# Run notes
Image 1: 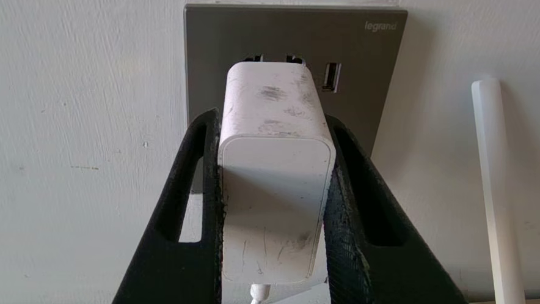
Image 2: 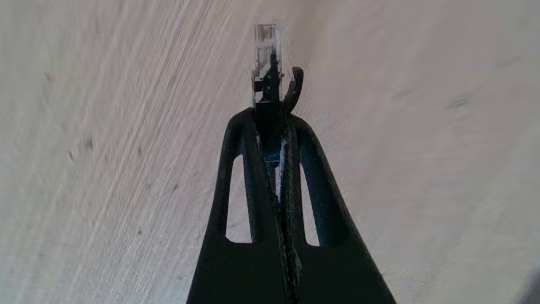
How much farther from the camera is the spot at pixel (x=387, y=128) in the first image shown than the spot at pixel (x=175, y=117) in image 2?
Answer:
4.6 centimeters
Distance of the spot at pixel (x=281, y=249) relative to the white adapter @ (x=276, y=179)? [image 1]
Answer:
about 2.5 centimeters
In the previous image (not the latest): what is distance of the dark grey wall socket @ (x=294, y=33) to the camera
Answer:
about 15.5 centimeters
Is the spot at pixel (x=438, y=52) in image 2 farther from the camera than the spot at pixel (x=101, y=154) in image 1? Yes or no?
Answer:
no
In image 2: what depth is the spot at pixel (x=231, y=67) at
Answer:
about 14.3 centimeters
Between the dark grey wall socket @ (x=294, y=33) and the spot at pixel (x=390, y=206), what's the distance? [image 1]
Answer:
about 8.8 centimeters
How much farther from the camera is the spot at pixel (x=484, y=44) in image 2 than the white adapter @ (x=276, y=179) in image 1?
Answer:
4.3 centimeters
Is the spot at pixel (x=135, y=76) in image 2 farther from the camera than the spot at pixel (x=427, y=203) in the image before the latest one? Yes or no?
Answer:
no
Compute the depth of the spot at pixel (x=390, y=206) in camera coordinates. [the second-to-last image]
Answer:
about 9.2 centimeters
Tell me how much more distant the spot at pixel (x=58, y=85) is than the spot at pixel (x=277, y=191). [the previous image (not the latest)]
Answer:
about 5.4 centimeters
